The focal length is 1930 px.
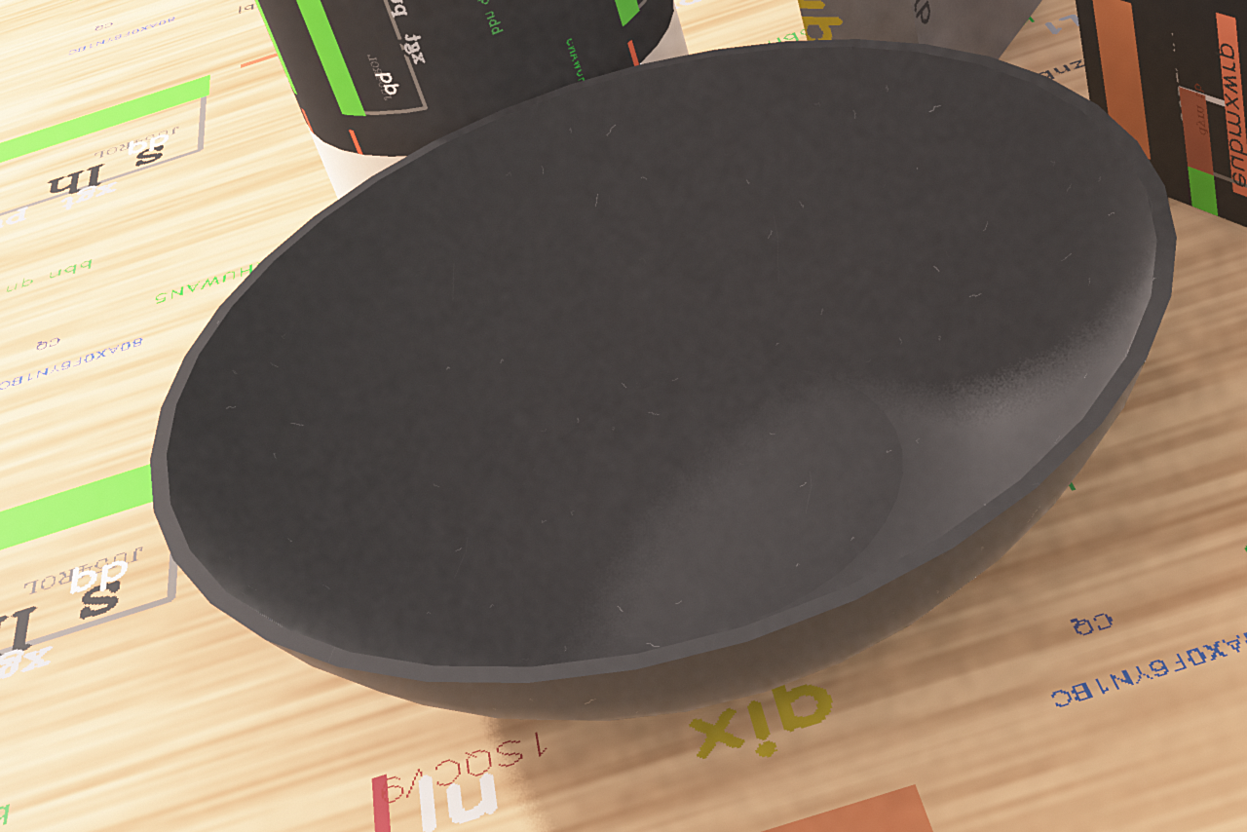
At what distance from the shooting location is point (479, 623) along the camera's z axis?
13.30 inches

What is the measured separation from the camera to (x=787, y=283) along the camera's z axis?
0.39m

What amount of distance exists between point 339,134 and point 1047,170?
0.15 m

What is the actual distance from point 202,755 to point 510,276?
0.12m

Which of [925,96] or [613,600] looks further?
[925,96]

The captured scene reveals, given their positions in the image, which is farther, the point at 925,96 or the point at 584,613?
the point at 925,96

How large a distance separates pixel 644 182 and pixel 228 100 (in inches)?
7.96

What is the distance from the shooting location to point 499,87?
15.62 inches

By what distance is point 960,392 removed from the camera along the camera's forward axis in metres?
0.35

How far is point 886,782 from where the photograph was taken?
0.957 ft

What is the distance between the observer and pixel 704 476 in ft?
1.16

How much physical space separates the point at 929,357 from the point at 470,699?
5.09 inches

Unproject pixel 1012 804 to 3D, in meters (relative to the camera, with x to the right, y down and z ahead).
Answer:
(0.057, 0.057, 0.282)

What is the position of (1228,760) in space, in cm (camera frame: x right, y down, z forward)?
(8.7, 5.0, 27.8)

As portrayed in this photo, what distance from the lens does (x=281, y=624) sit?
298mm

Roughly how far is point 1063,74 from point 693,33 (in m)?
0.11

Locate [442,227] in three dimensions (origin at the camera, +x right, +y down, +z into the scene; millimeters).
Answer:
(-37, -38, 393)

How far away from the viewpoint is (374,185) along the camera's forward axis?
0.39 meters

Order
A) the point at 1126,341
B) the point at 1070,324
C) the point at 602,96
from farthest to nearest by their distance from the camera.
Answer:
the point at 602,96
the point at 1070,324
the point at 1126,341

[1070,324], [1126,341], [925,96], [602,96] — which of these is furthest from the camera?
[602,96]

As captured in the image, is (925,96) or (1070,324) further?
(925,96)

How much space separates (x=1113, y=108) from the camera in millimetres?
390

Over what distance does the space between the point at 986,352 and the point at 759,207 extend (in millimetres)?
64
